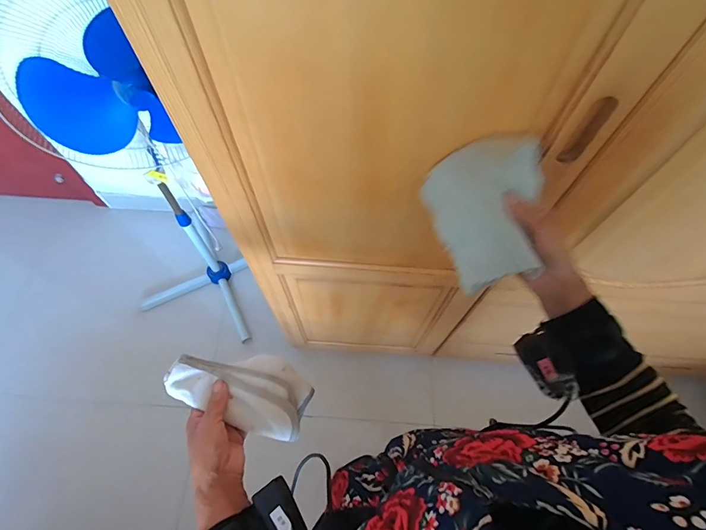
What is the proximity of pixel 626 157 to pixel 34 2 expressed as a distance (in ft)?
2.751

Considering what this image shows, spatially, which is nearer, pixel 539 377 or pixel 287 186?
pixel 539 377

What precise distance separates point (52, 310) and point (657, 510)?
2.424m

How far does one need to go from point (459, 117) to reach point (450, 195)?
0.082 meters

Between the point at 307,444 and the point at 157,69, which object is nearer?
the point at 157,69

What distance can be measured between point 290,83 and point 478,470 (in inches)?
15.02

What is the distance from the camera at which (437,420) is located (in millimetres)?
1444

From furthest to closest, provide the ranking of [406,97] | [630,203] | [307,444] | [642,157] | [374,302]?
[307,444] → [374,302] → [630,203] → [642,157] → [406,97]

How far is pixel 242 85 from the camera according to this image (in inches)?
16.02

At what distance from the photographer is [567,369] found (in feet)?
1.379

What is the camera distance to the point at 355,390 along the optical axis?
1.468 meters

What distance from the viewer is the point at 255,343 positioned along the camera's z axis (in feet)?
4.758

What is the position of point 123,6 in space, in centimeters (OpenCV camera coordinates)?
(-19.5, -21.9, 33.4)

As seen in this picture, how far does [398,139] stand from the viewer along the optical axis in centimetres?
46.8

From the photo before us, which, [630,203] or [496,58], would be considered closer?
[496,58]

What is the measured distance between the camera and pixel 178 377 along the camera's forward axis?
1.654 ft

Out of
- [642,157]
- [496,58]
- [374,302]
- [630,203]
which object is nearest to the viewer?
[496,58]

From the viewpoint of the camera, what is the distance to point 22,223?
1897 mm

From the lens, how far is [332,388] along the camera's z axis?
1460mm

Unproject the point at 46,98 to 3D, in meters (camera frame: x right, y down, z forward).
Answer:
(-0.489, -0.265, 0.629)

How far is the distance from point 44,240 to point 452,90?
226.5cm

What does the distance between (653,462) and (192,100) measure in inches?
19.38

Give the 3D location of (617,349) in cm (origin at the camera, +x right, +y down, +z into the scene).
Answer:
(27.0, 8.6, 40.2)
